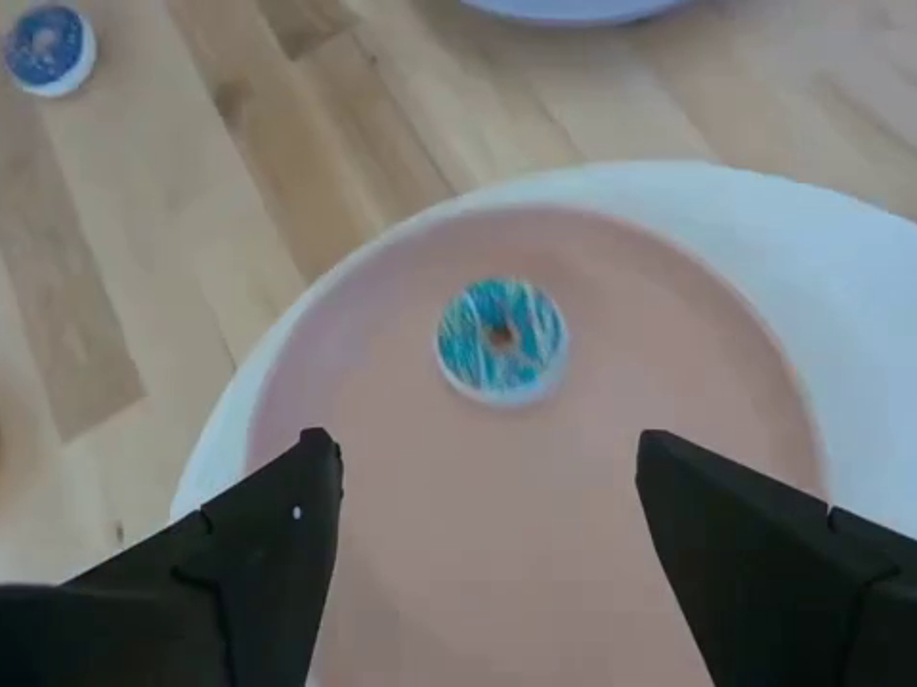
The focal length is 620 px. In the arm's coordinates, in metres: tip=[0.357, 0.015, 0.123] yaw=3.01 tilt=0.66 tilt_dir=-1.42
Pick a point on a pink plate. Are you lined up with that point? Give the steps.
Pink plate: pixel (499, 584)
Where the gripper would land, going straight down: (525, 489)
Error right in the image ≈ -0.010 m
Error up in the image ≈ -0.034 m
Image right, in the arm's axes = (cos(yaw), sin(yaw)) = (cos(3.01), sin(3.01)) = (-0.991, 0.131)
Image up, in the arm's axes = (-sin(yaw), cos(yaw)) = (-0.131, -0.991)
Move = error right × image right + error up × image up = -0.010 × (-0.991, 0.131) + (-0.034) × (-0.131, -0.991) = (0.014, 0.032) m
New position = tip + move = (0.357, 0.015) + (0.014, 0.032) = (0.371, 0.047) m
Distance to move = √(0.014² + 0.032²) = 0.035 m
Lined up (within 0.02 m)? 0.035 ≥ 0.02, so no
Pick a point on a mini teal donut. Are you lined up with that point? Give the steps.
Mini teal donut: pixel (503, 336)
Where the gripper would land, going straight down: (525, 489)
Error right in the image ≈ -0.005 m
Error up in the image ≈ 0.054 m
Image right, in the arm's axes = (cos(yaw), sin(yaw)) = (cos(3.01), sin(3.01)) = (-0.991, 0.131)
Image up, in the arm's axes = (-sin(yaw), cos(yaw)) = (-0.131, -0.991)
Move = error right × image right + error up × image up = -0.005 × (-0.991, 0.131) + 0.054 × (-0.131, -0.991) = (-0.002, -0.054) m
New position = tip + move = (0.357, 0.015) + (-0.002, -0.054) = (0.355, -0.039) m
Distance to move = √((-0.002)² + (-0.054)²) = 0.054 m
Lined up (within 0.02 m)? 0.054 ≥ 0.02, so no
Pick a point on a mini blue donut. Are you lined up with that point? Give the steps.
Mini blue donut: pixel (50, 41)
Where the gripper would land, going straight down: (525, 489)
Error right in the image ≈ -0.236 m
Error up in the image ≈ 0.230 m
Image right, in the arm's axes = (cos(yaw), sin(yaw)) = (cos(3.01), sin(3.01)) = (-0.991, 0.131)
Image up, in the arm's axes = (-sin(yaw), cos(yaw)) = (-0.131, -0.991)
Move = error right × image right + error up × image up = -0.236 × (-0.991, 0.131) + 0.230 × (-0.131, -0.991) = (0.204, -0.259) m
New position = tip + move = (0.357, 0.015) + (0.204, -0.259) = (0.561, -0.244) m
Distance to move = √(0.204² + (-0.259)²) = 0.330 m
Lined up (within 0.02 m)? 0.330 ≥ 0.02, so no
